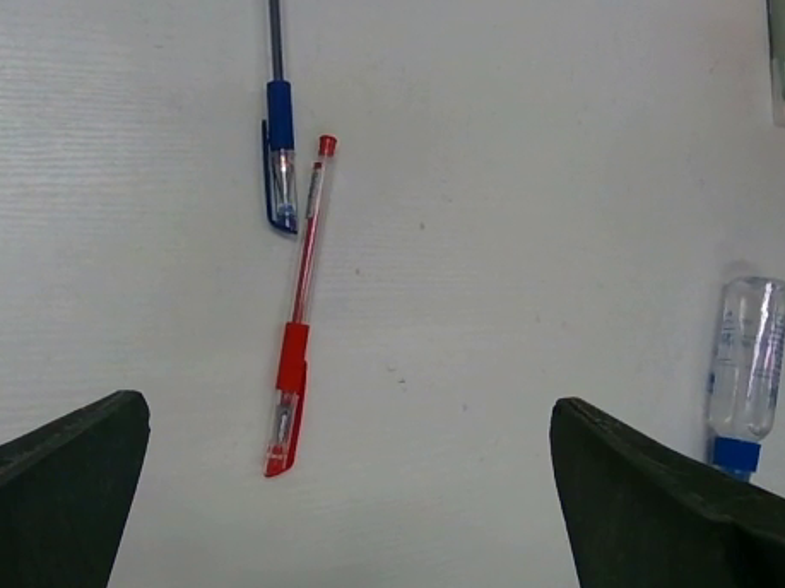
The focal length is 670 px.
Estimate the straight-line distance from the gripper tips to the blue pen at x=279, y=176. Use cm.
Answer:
Approximately 16.0 cm.
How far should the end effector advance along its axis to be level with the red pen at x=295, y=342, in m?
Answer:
0.095 m in the pointing direction.
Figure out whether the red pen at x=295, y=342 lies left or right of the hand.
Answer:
Left for the red pen at x=295, y=342.
